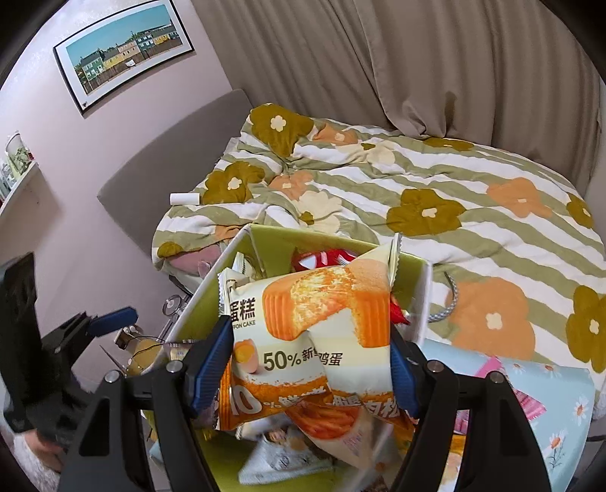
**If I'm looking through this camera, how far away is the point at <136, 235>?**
87.1 cm

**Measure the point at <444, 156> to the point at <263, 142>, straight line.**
79.2 cm

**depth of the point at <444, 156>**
72.7 cm

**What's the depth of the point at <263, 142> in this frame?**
97.5 cm

